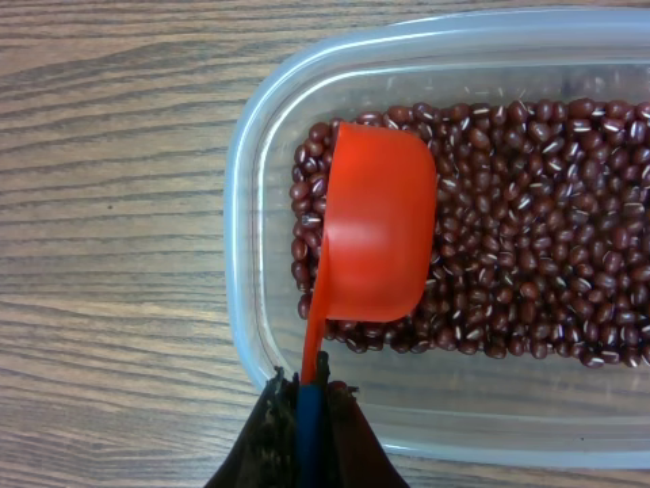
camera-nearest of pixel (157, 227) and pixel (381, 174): Pixel (381, 174)
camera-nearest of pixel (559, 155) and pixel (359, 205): Pixel (359, 205)
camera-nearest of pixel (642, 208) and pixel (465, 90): Pixel (642, 208)
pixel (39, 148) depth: 20.4 cm
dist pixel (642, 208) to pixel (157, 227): 19.2 cm
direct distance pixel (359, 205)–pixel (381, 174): 1.1 cm
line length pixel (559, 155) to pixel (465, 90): 4.4 cm
